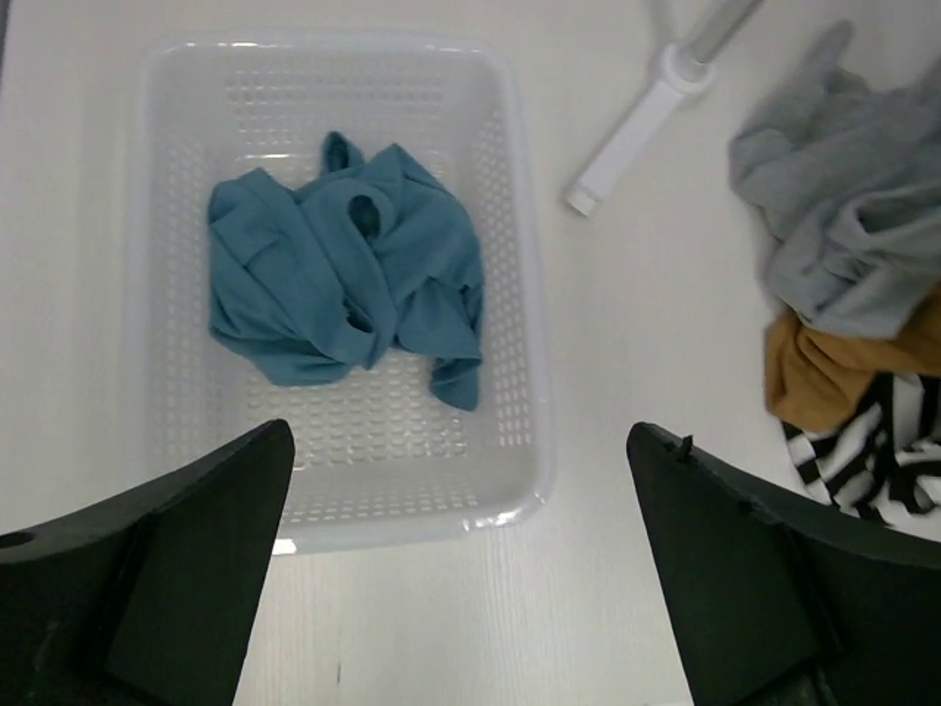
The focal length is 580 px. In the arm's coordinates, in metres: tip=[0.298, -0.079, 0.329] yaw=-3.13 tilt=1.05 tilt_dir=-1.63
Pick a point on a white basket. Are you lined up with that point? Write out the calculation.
White basket: at (393, 466)
Spot straight below the gripper: (418, 450)
Gap right in the image ≈ -0.020 m
Gap up in the image ≈ -0.013 m
Image right, in the arm's axes = (cos(yaw), sin(yaw)) = (cos(-3.13), sin(-3.13)) = (-1.000, -0.012)
Image up, in the arm's axes = (-sin(yaw), cos(yaw)) = (0.012, -1.000)
Move = gap right × image right + gap up × image up = -0.020 × (-1.000, -0.012) + (-0.013) × (0.012, -1.000) = (0.020, 0.013) m
Goal = tip + move = (0.298, -0.079) + (0.020, 0.013) = (0.318, -0.066) m
Length of the move = √(0.020² + 0.013²) = 0.024 m
Lined up (within 0.02 m)? 0.024 ≥ 0.02, so no
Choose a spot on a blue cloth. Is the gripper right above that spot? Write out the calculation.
Blue cloth: at (350, 265)
Spot straight below the gripper: (418, 450)
Gap right in the image ≈ -0.057 m
Gap up in the image ≈ 0.136 m
Image right, in the arm's axes = (cos(yaw), sin(yaw)) = (cos(-3.13), sin(-3.13)) = (-1.000, -0.012)
Image up, in the arm's axes = (-sin(yaw), cos(yaw)) = (0.012, -1.000)
Move = gap right × image right + gap up × image up = -0.057 × (-1.000, -0.012) + 0.136 × (0.012, -1.000) = (0.059, -0.135) m
Goal = tip + move = (0.298, -0.079) + (0.059, -0.135) = (0.357, -0.214) m
Length of the move = √(0.059² + (-0.135)²) = 0.147 m
Lined up (within 0.02 m)? 0.147 ≥ 0.02, so no
